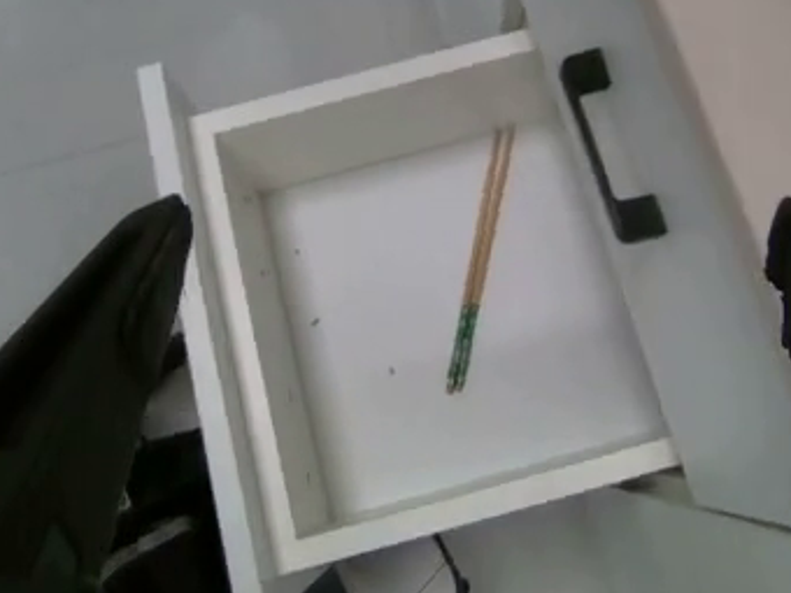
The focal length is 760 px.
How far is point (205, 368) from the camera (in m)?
0.48
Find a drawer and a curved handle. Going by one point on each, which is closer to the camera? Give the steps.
Drawer: at (324, 173), depth ~ 69.6 cm
Curved handle: at (638, 226), depth ~ 38.2 cm
Depths: 38.2 < 69.6
Answer: curved handle
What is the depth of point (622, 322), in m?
0.65
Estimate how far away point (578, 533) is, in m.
0.96
